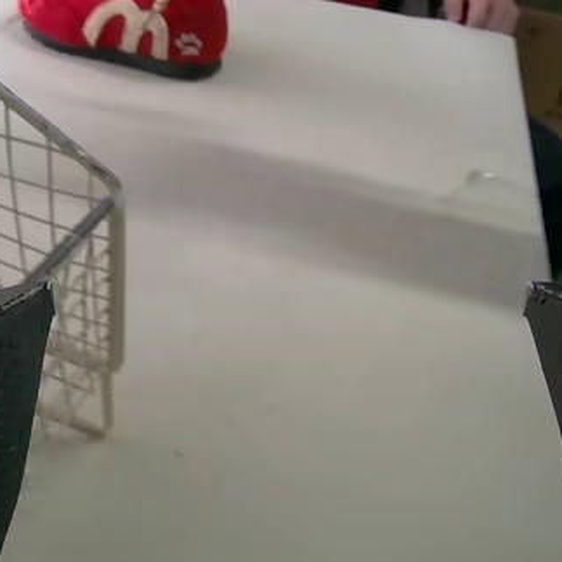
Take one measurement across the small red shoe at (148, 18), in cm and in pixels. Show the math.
True size ≈ 14.1 cm
Edges: (23, 18), (226, 18)
Size in the image = 226 - 23 = 203 px
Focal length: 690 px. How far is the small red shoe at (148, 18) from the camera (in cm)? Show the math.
Distance = focal length * true size / size in the image = 690 * 14.1 / 203 = 47.9 cm
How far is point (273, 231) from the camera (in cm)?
35.2
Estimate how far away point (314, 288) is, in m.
0.321
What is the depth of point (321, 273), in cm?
33.0
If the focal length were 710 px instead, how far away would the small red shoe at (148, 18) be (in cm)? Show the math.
Distance = focal length * true size / size in the image = 710 * 14.1 / 203 = 49.3 cm
